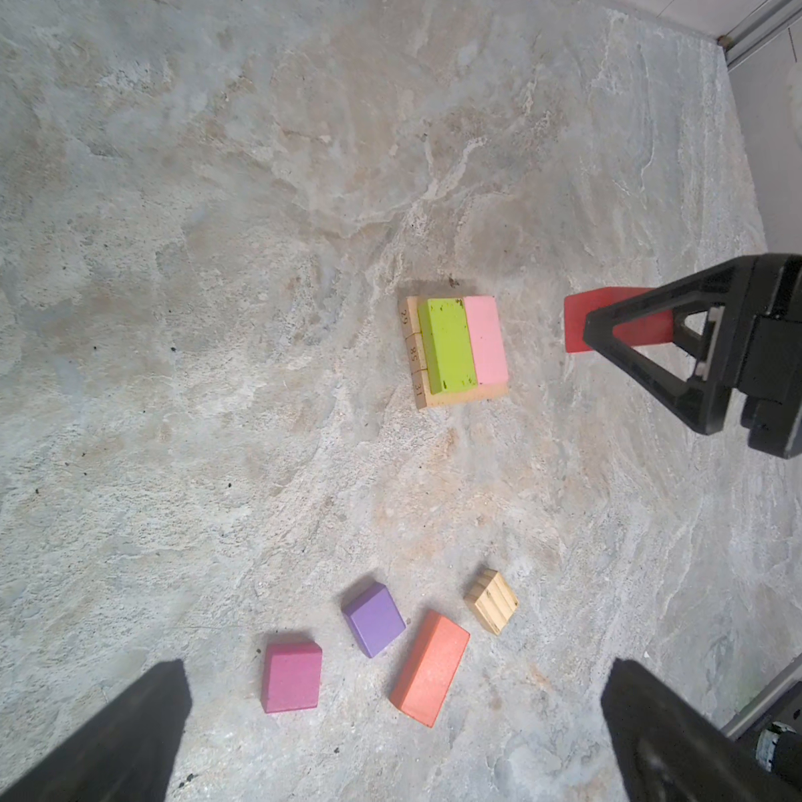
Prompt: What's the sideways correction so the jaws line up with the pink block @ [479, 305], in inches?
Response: 2.5 to the right

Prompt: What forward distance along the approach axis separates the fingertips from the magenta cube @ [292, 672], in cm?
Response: 10.8

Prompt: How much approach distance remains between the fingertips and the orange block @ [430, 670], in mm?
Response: 133

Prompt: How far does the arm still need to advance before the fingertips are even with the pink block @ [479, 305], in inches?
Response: 10.4

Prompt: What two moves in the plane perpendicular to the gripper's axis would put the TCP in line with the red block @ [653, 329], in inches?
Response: 5.6 to the right; 0.9 up

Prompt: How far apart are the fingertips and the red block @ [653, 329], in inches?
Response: 8.9

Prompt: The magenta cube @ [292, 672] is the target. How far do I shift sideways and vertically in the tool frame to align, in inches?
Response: 2.2 to the left; 5.6 down

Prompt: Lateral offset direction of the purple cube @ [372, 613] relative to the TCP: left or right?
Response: left

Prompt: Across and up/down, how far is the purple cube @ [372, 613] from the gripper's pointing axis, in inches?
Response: 0.5 to the left; 5.3 down

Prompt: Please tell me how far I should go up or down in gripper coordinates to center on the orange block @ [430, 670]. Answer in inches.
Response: 6.9 down

